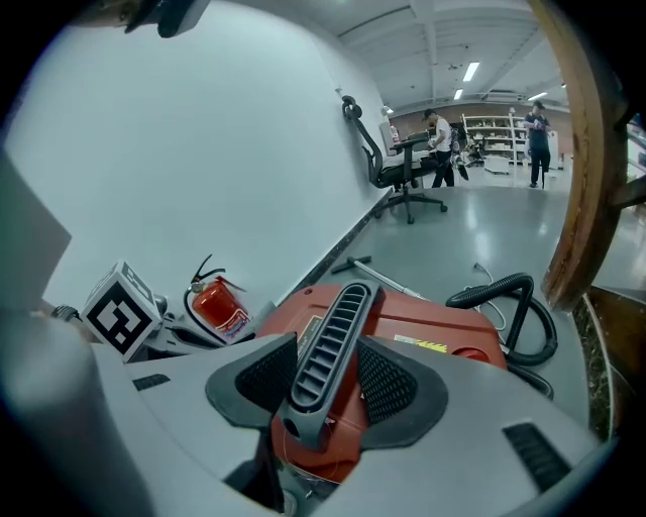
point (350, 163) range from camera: 45.2 inches
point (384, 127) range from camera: 66.2 inches
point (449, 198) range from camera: 51.7 inches
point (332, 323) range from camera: 4.3 inches
